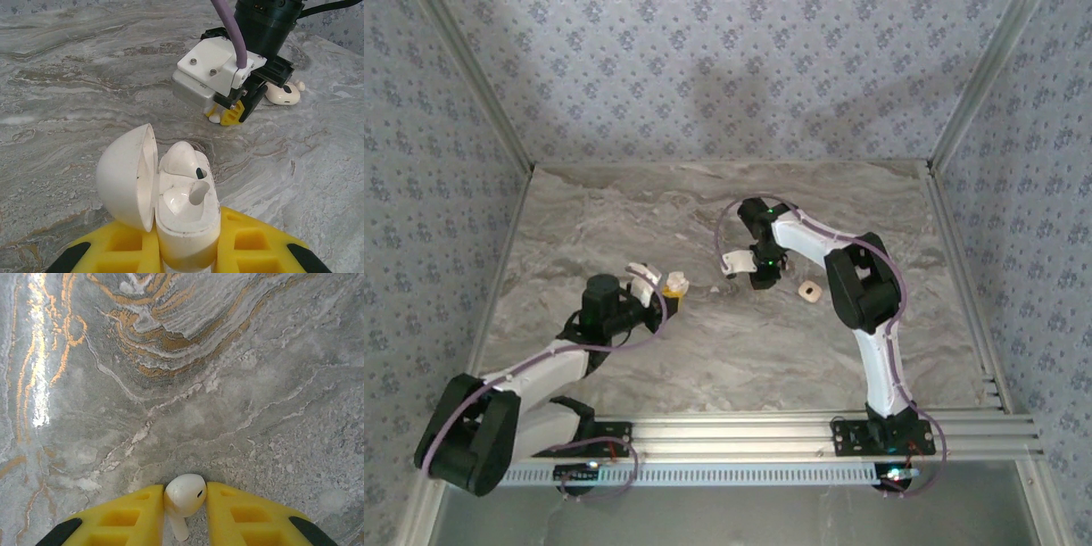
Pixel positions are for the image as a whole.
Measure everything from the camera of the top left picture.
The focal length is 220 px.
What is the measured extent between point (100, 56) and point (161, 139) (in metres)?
0.191

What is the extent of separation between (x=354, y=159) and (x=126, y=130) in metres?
0.301

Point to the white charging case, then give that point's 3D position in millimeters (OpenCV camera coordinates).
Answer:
(187,214), at (2, 22, 64)

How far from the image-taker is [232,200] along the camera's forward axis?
0.226 m

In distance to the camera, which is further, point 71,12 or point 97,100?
point 71,12

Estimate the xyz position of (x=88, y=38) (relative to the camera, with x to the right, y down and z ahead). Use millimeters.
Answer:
(-159, -169, 381)

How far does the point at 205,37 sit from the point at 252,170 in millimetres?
152

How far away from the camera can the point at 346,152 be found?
0.994ft

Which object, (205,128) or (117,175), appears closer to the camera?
(117,175)

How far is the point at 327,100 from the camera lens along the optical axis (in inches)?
15.02

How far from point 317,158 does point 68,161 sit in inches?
11.62

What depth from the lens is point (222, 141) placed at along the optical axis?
0.907 ft

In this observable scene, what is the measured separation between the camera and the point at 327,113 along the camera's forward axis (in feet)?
1.166

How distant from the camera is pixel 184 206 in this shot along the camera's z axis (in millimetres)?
66

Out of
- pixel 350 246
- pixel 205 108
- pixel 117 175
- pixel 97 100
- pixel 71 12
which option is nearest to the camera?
pixel 117 175

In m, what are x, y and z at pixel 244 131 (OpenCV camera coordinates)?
(0.084, -0.007, 0.296)

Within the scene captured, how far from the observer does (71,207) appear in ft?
0.640

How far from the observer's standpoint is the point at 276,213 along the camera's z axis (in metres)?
0.224
